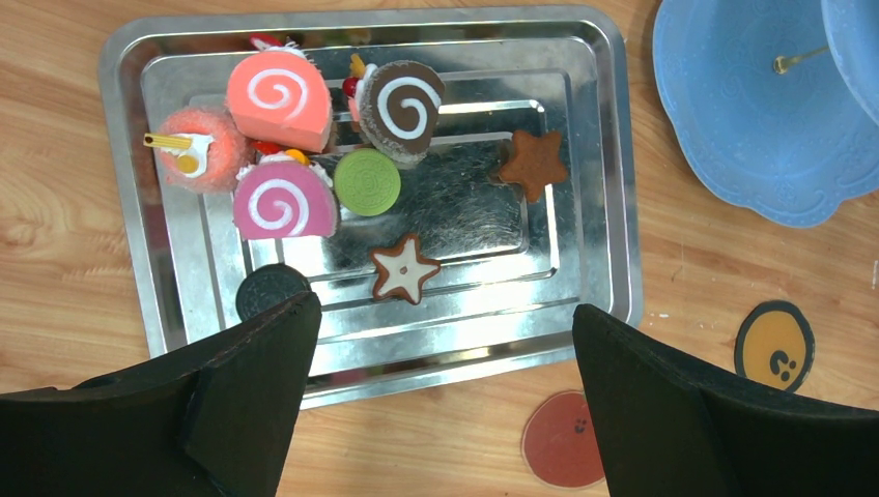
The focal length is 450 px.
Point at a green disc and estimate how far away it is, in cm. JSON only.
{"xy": [367, 175], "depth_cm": 29.9}
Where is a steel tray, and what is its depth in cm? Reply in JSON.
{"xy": [538, 258], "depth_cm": 33.9}
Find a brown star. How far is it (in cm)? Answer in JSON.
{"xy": [535, 170], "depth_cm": 31.4}
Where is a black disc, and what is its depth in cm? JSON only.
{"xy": [276, 282], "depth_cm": 29.0}
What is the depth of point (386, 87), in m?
0.27
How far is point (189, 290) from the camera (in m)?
0.29
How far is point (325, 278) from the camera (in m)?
0.31
